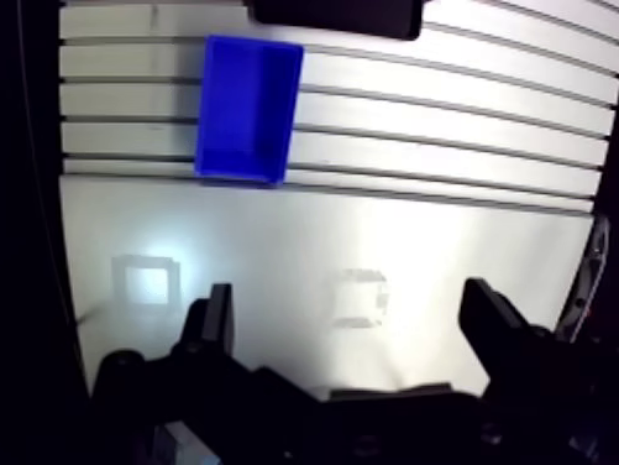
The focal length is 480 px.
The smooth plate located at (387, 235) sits 64.1 centimetres from the camera.
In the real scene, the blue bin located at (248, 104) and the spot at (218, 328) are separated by 46.4 centimetres, point to point.
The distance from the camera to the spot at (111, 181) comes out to 56.7 centimetres.
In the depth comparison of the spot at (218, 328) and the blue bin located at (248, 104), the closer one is the spot at (218, 328).
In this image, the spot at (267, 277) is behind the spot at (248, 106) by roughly 8.7 centimetres.
